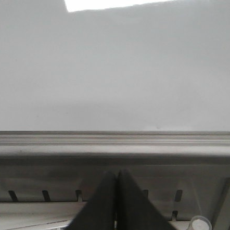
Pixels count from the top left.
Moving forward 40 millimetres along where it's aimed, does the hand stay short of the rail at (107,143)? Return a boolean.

True

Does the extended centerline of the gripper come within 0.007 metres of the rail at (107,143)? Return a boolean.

False

